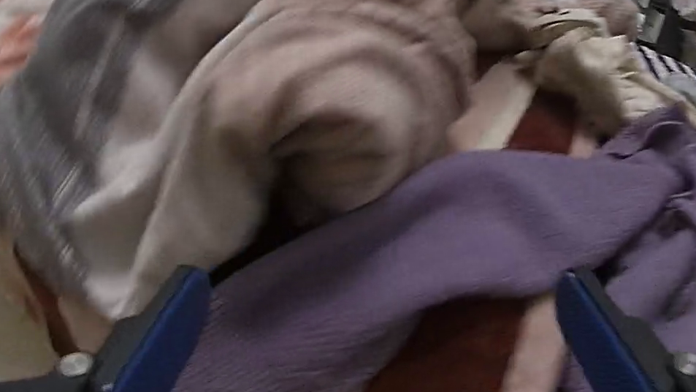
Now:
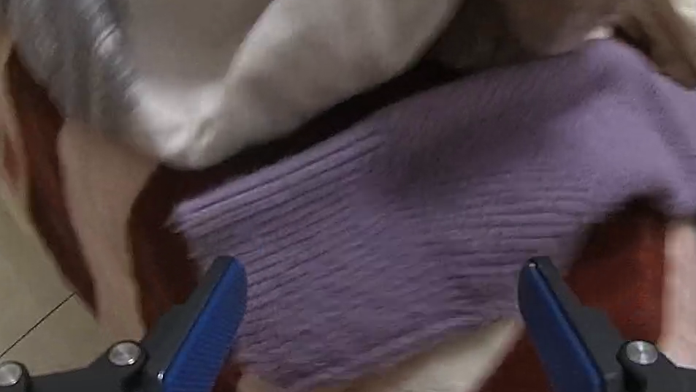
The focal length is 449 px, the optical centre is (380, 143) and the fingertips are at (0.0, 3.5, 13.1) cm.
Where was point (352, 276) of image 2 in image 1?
[223, 381]
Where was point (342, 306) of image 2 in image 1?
out of view
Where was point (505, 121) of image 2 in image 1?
[311, 272]
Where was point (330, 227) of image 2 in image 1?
[205, 354]
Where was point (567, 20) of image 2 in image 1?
[342, 191]
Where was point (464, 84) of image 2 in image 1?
[295, 243]
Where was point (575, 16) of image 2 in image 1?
[345, 188]
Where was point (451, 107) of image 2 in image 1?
[271, 269]
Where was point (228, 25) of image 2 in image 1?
[131, 235]
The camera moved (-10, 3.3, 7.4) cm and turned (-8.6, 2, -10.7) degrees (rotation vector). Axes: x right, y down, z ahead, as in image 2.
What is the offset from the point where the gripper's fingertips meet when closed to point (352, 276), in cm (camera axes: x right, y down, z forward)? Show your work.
Match in image 1: (223, 381)
Lens distortion: too large to triangulate
Depth ≈ 14.0 cm
Right of the camera ≈ -0.9 cm
Down from the camera ≈ 4.3 cm
Offset = (right, down, depth) - fingertips = (-0.9, 4.3, 14.0) - (0.0, 3.5, 13.1) = (-0.9, 0.8, 0.9) cm
If I closed now, would that point be between the fingertips? maybe
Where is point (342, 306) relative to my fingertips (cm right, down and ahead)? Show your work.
Match in image 1: out of view, so can't triangulate
Depth ≈ 13.8 cm
Right of the camera ≈ -1.2 cm
Down from the camera ≈ 5.3 cm
Offset = (right, down, depth) - fingertips = (-1.2, 5.3, 13.8) - (0.0, 3.5, 13.1) = (-1.2, 1.8, 0.7) cm
If I closed now, would that point be between the fingertips? no
